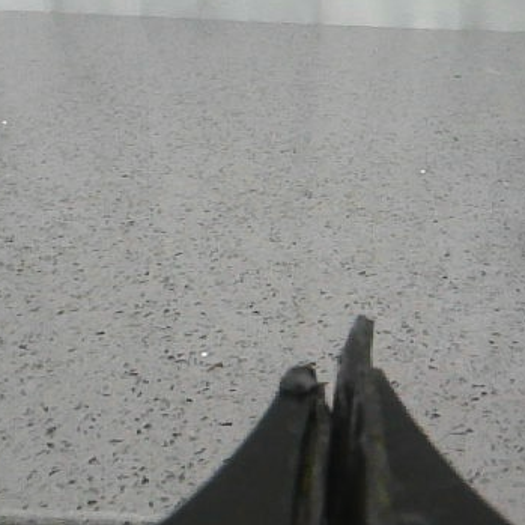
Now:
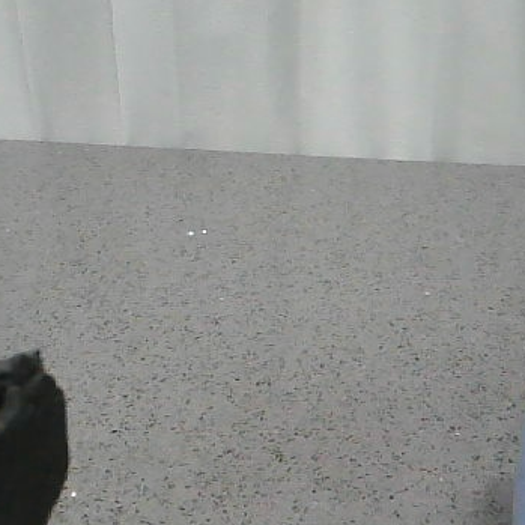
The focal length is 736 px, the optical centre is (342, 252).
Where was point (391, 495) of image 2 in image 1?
[435, 220]
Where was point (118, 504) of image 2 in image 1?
[128, 220]
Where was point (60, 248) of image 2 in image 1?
[69, 72]
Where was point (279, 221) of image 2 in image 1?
[300, 60]
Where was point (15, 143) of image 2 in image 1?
[25, 14]
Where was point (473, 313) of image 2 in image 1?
[514, 114]
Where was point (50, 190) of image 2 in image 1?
[59, 40]
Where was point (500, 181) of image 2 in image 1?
out of view
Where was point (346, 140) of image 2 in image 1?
[369, 8]
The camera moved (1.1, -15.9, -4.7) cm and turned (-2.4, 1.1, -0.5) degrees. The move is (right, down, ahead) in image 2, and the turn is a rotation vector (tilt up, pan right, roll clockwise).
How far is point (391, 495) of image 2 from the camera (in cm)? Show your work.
Match in image 1: (435, 220)
Lens distortion: small
Corrected for the turn = (435, 220) rotated by (2.4, -1.1, 0.5) degrees = (421, 190)
Disparity in y = 190 - 495 = -305 px
Pixels from centre = 190 - 252 = -62 px
Depth = (focal length × move down - pixels from centre × move ahead) / disparity = (736 × (-15.9) - (-62) × (-4.7)) / (-305) = (-11702.4 - 291.4) / (-305) = -11993.8 / (-305) = 39.3 cm
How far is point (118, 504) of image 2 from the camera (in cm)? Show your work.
Match in image 1: (128, 220)
Lens distortion: small
Corrected for the turn = (128, 220) rotated by (2.4, -1.1, 0.5) degrees = (112, 187)
Disparity in y = 187 - 504 = -317 px
Pixels from centre = 187 - 252 = -65 px
Depth = (focal length × move down - pixels from centre × move ahead) / disparity = (736 × (-15.9) - (-65) × (-4.7)) / (-317) = (-11702.4 - 305.5) / (-317) = -12007.9 / (-317) = 37.9 cm
